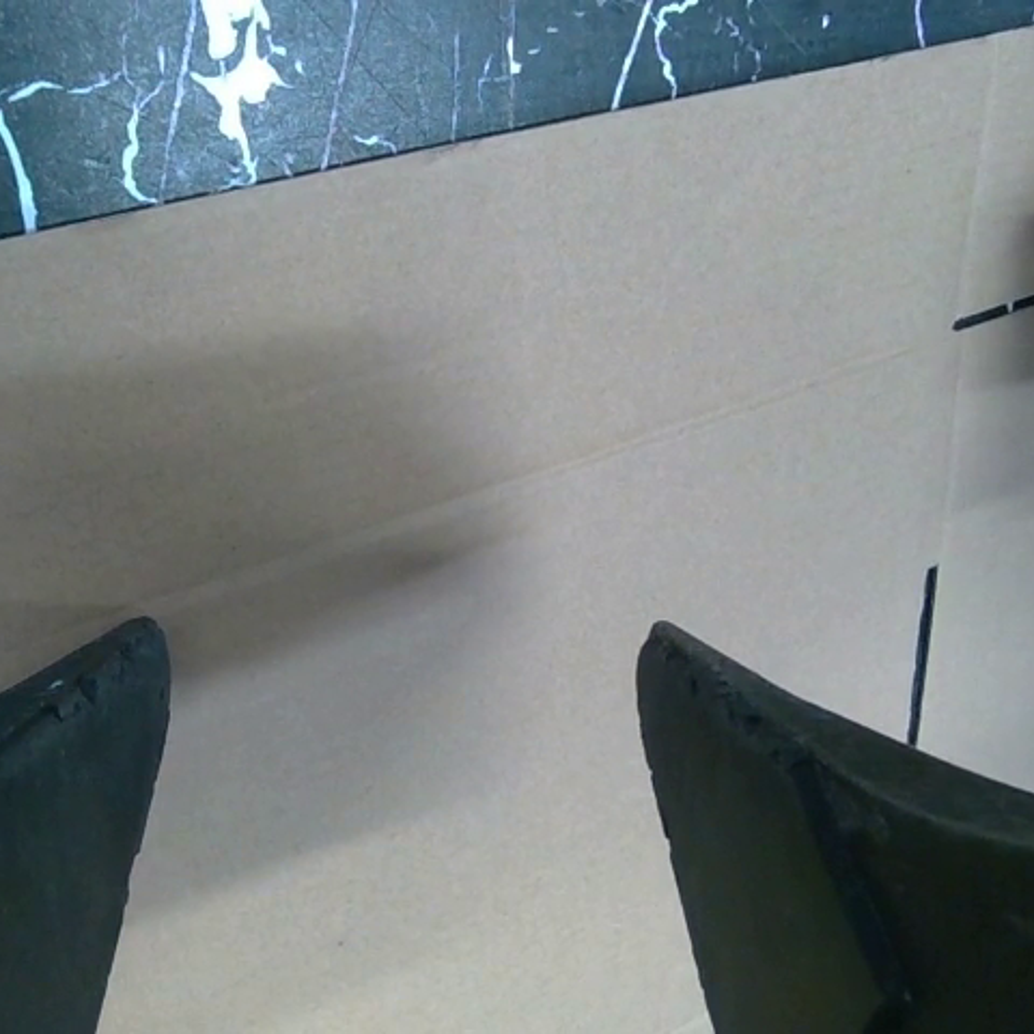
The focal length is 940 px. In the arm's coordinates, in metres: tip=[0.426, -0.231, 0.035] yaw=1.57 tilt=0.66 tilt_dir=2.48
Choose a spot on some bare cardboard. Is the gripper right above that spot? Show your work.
Bare cardboard: at (380, 474)
Spot straight below the gripper: (358, 594)
Error right in the image ~ 0.004 m
Error up in the image ~ 0.021 m
Image right, in the arm's axes = (cos(yaw), sin(yaw)) = (cos(1.57), sin(1.57)) = (0.001, 1.000)
Image up, in the arm's axes = (-sin(yaw), cos(yaw)) = (-1.000, 0.001)
Move = error right * image right + error up * image up = 0.004 * (0.001, 1.000) + 0.021 * (-1.000, 0.001) = (-0.021, 0.004) m
Goal = tip + move = (0.426, -0.231) + (-0.021, 0.004) = (0.405, -0.227) m
Length of the move = sqrt((-0.021)**2 + 0.004**2) = 0.021 m
Lined up (within 0.02 m)? 0.021 >= 0.02, so no
